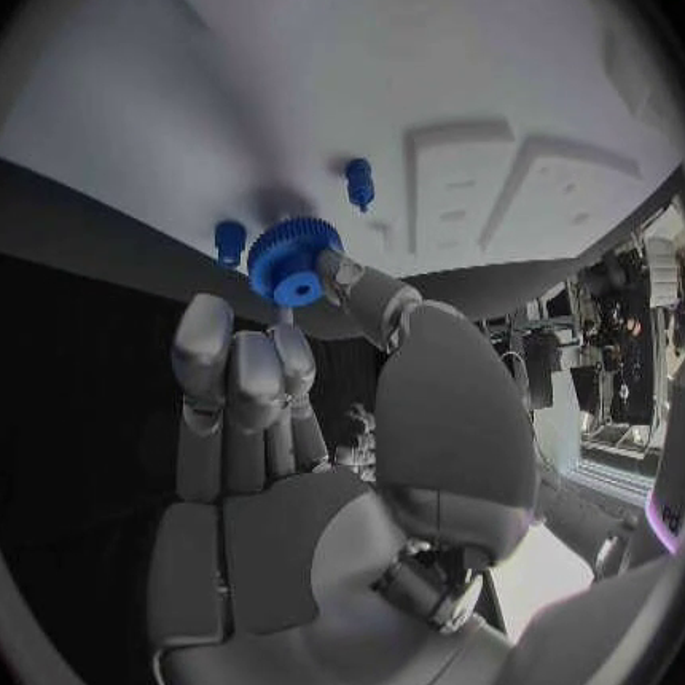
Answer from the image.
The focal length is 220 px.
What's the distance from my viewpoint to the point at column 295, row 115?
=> 6.8 cm
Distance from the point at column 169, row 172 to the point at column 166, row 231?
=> 5.4 cm
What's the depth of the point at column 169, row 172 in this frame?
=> 7.3 cm
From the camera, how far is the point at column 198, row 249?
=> 14.2 cm
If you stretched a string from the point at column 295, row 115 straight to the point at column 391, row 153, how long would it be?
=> 4.9 cm
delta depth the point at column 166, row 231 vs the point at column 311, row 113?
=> 4.4 cm
